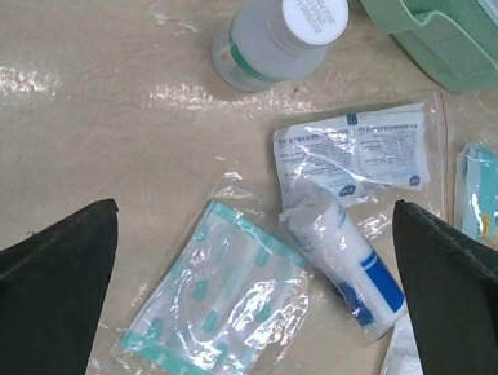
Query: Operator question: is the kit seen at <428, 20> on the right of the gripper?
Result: yes
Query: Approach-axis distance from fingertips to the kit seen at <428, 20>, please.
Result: About 129 mm, forward only.
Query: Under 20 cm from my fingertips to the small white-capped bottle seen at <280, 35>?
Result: yes
